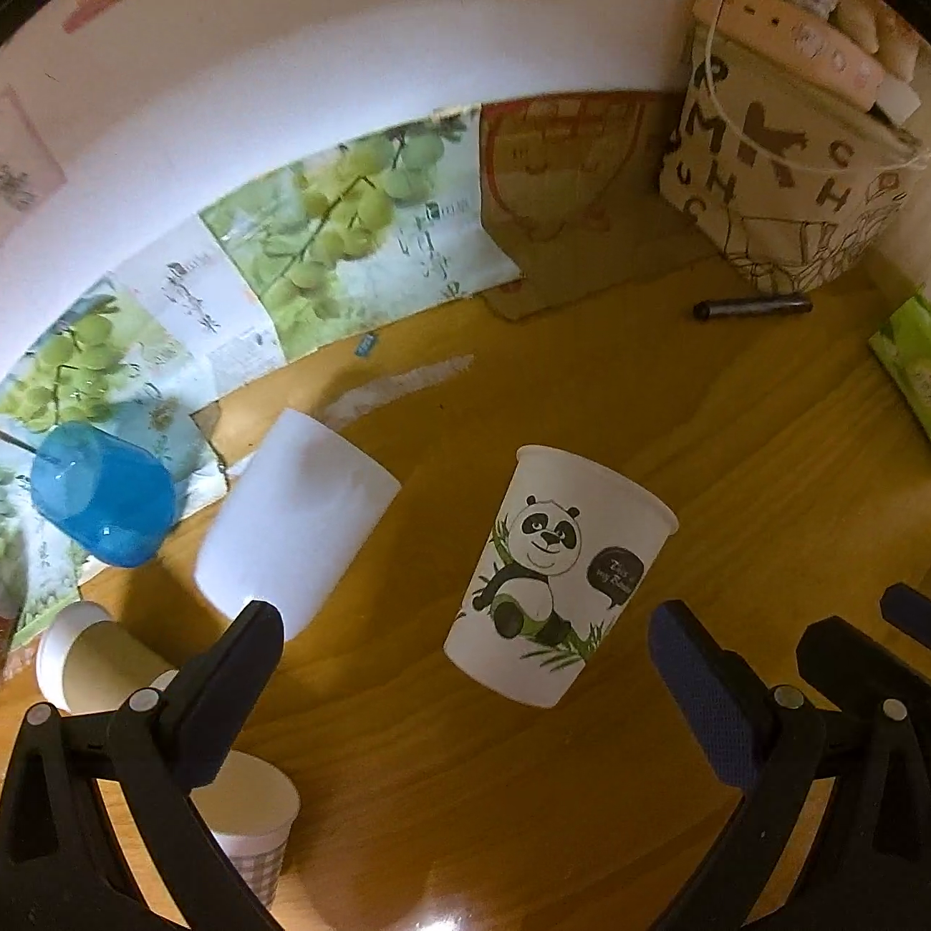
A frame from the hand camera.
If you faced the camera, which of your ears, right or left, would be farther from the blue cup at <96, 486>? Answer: left
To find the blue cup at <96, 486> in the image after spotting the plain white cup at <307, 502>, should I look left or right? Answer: left
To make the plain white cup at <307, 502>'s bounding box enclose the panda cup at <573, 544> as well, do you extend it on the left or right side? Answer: right
